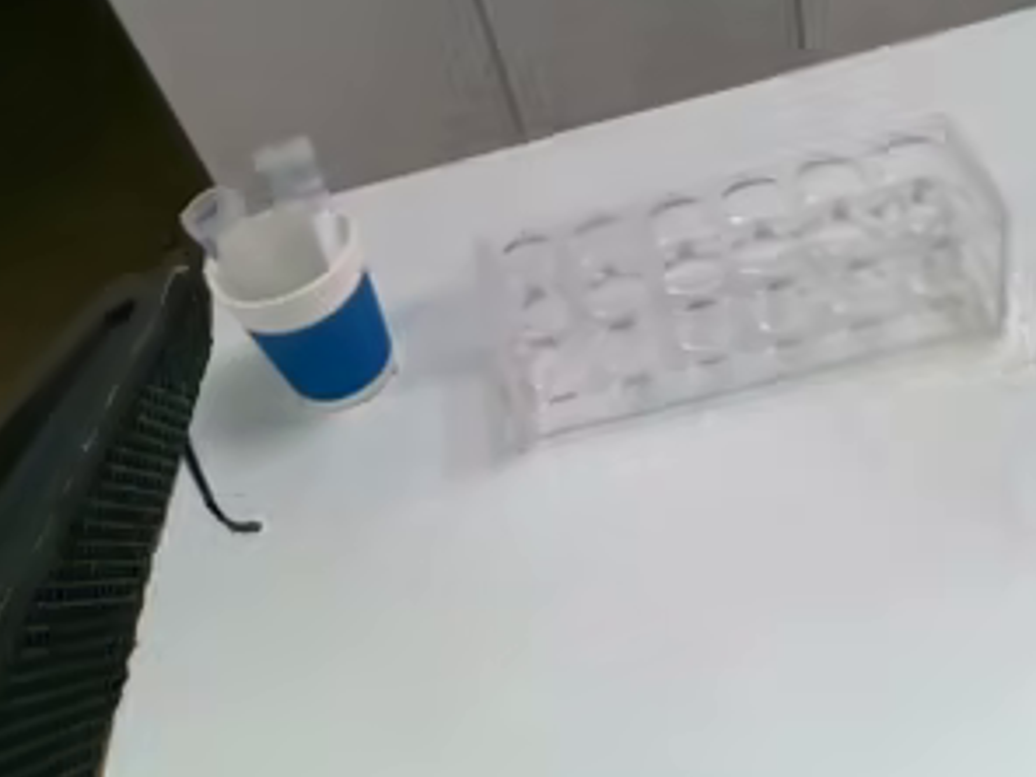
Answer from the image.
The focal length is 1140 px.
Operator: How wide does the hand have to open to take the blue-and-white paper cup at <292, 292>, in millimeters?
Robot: 70 millimeters
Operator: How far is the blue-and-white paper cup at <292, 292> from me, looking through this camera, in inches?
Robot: 22.1 inches
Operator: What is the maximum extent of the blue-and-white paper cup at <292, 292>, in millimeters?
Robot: 109 millimeters
